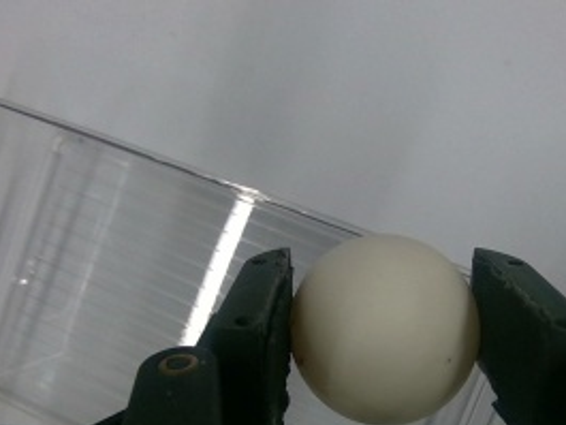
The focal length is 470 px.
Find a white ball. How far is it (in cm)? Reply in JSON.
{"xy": [383, 308], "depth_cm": 7.7}
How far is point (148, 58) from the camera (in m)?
0.252
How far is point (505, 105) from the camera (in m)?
0.226
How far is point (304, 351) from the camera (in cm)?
8.6
